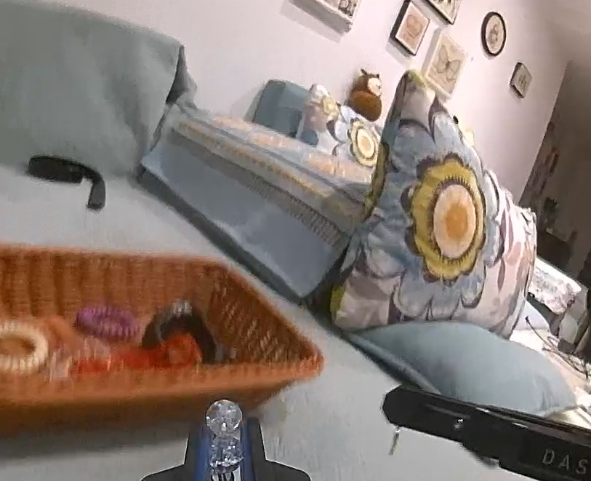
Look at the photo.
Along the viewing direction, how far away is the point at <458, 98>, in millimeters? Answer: 2333 mm
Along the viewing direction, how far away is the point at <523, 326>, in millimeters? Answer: 1699 mm
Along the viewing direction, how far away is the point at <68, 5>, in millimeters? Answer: 1059 mm
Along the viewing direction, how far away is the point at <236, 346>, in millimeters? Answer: 416 mm
